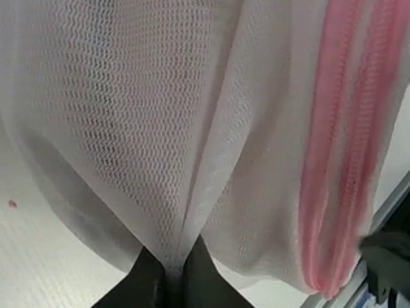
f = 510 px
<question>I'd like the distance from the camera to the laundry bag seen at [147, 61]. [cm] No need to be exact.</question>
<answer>11 cm</answer>
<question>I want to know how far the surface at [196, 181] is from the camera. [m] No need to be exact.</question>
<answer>0.11 m</answer>
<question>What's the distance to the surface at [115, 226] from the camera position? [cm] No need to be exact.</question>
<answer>12 cm</answer>
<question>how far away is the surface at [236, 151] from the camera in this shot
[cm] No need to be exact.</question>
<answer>12 cm</answer>
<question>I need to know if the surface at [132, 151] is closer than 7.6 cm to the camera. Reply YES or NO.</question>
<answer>NO</answer>
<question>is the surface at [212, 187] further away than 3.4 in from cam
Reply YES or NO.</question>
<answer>YES</answer>
